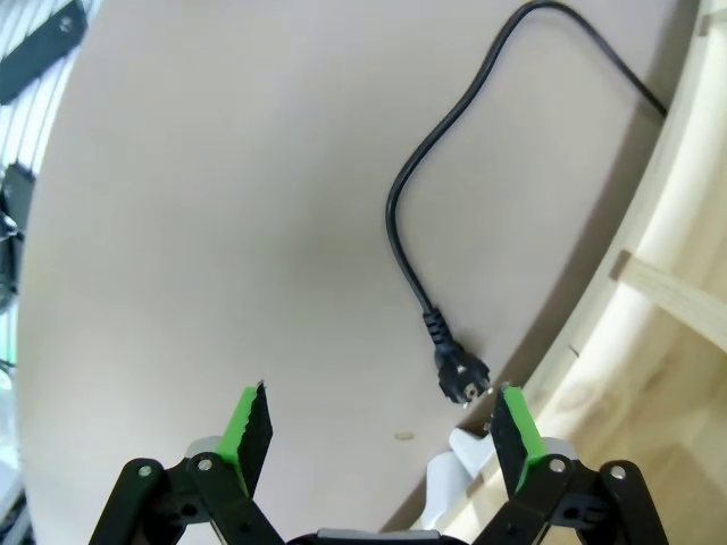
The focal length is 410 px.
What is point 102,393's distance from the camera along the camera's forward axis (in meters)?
0.301

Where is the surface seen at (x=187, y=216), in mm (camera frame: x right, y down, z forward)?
(-119, -44, 258)

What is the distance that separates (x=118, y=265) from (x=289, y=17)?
210 millimetres

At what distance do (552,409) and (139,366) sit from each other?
0.308 metres

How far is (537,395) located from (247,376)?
210 mm

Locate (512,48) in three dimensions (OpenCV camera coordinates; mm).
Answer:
(99, -156, 231)

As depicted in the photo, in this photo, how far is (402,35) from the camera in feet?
0.749

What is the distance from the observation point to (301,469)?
1.094ft

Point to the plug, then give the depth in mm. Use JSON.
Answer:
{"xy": [465, 378], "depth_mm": 267}

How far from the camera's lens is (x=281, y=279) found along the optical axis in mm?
276

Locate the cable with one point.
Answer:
[389,221]

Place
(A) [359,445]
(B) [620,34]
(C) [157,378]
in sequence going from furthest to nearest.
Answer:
(A) [359,445], (C) [157,378], (B) [620,34]

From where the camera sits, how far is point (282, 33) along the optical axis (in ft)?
0.735

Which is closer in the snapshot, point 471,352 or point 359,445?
point 471,352

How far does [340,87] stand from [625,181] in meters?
0.219

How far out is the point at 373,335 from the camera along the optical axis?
29.3cm

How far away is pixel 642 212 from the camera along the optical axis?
21.0 cm

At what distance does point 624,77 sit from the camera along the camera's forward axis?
236 mm

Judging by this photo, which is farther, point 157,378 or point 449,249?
point 157,378
